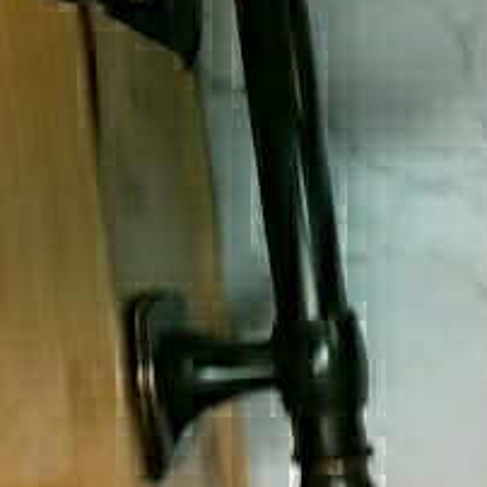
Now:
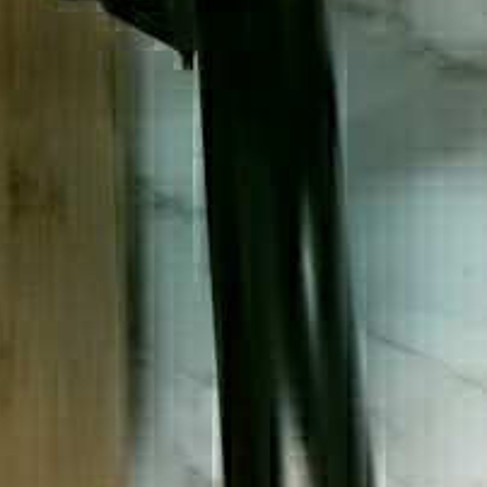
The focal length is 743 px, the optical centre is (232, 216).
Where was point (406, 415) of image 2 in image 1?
[385, 209]
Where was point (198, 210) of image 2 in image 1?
[241, 90]
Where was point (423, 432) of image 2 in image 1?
[396, 218]
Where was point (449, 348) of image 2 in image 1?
[411, 166]
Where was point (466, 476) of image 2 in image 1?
[422, 241]
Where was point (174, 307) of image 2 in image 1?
[232, 154]
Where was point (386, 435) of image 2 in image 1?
[373, 222]
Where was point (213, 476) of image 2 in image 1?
[267, 257]
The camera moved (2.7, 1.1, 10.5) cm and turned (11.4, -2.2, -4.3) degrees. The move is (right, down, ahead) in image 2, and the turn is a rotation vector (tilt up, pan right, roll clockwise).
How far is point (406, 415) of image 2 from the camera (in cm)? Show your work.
Same point in image 1: (385, 209)
Lens distortion: small
Corrected for the turn = (385, 209) rotated by (-11.4, 2.2, 4.3) degrees = (413, 372)
Disparity in y = 372 - 415 = -43 px
Pixels from centre = 372 - 216 = 156 px
Depth = (focal length * move down - pixels from centre * move ahead) / disparity = (743 * 1.1 - 156 * 10.5) / (-43) = (817.3 - 1638) / (-43) = -820.7 / (-43) = 19.1 cm
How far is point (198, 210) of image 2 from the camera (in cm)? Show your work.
Same point in image 1: (241, 90)
Lens distortion: small
Corrected for the turn = (241, 90) rotated by (-11.4, 2.2, 4.3) degrees = (273, 241)
Disparity in x = 273 - 198 = 75 px
Pixels from centre = 273 - 232 = 41 px
Depth = (focal length * move right - pixels from centre * move ahead) / disparity = (743 * 2.7 - 41 * 10.5) / 75 = (2006.1 - 430.5) / 75 = 1575.6 / 75 = 21.0 cm
